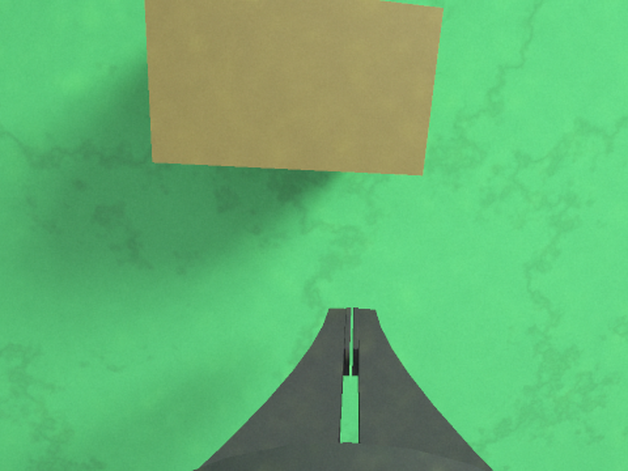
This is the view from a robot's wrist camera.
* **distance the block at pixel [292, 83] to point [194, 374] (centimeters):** 12.4
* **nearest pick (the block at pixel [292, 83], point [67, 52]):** block at pixel [292, 83]
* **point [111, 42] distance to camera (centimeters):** 14.0
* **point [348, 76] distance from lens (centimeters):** 9.5
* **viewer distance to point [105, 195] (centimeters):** 15.4
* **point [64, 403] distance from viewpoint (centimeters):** 17.5
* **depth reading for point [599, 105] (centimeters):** 15.9
